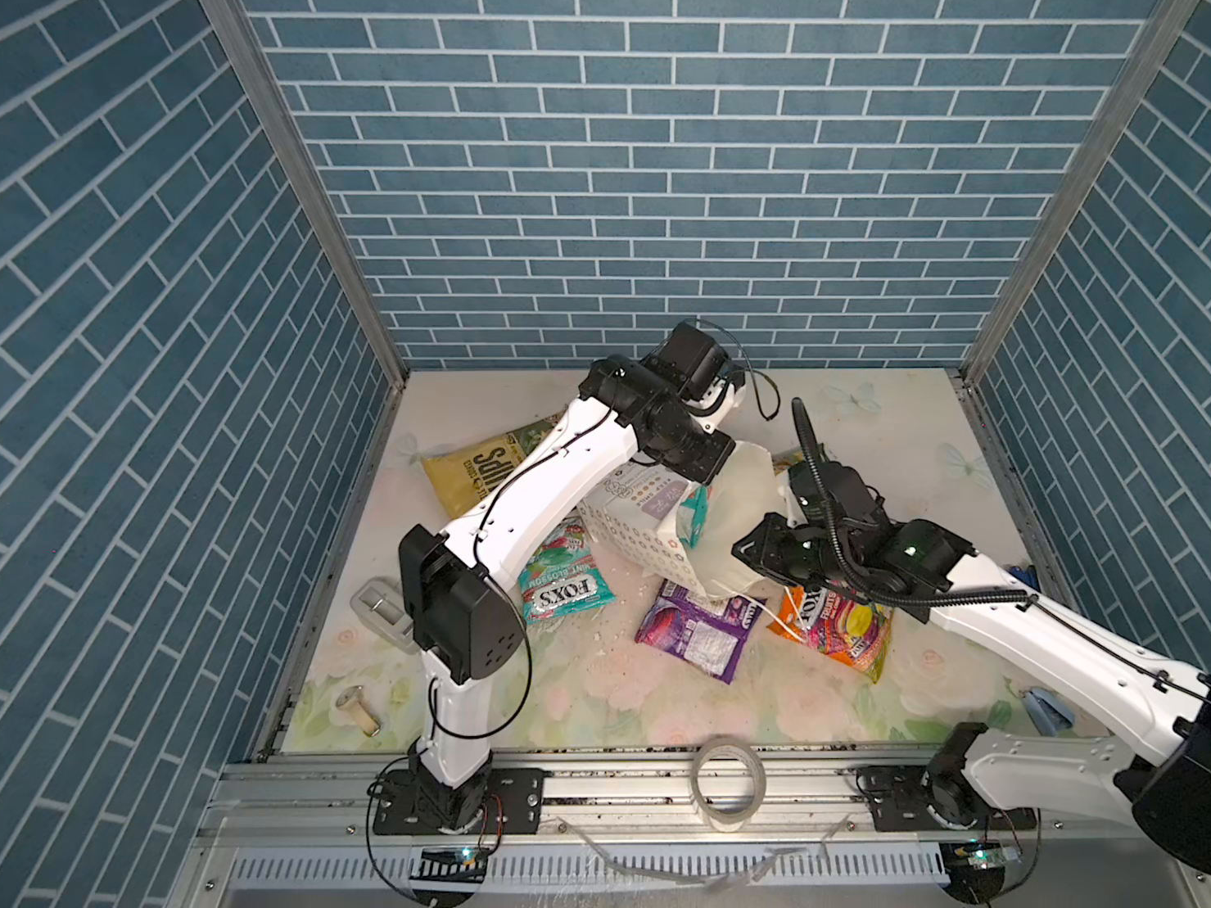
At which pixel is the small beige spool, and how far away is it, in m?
(350, 698), 0.815 m
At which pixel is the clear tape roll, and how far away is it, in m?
(721, 822), 0.720 m
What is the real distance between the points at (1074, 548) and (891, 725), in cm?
44.7
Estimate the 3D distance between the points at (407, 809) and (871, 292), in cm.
108.0
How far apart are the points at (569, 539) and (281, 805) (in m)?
0.489
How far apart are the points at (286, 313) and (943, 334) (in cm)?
116.9
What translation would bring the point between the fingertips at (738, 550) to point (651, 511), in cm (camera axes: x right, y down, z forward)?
-11.4, -4.6, 3.3
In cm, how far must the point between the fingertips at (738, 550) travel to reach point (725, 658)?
17.8
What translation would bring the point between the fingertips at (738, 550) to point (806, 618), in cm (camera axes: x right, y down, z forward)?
11.1, 11.9, 9.9
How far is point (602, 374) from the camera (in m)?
0.562
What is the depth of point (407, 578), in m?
0.497
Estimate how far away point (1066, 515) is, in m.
0.993
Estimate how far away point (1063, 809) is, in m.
0.551
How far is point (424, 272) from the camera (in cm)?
109.5
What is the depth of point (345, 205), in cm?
99.0
